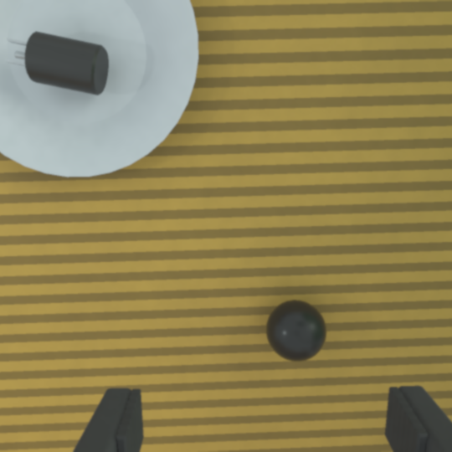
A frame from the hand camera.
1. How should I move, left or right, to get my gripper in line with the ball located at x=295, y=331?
right
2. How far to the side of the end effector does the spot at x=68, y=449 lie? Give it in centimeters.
left by 14
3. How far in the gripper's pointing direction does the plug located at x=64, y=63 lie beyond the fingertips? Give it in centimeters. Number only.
18
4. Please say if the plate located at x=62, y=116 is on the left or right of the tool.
left
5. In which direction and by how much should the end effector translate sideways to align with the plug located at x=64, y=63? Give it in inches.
left by 4
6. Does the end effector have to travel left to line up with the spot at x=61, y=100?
Yes.
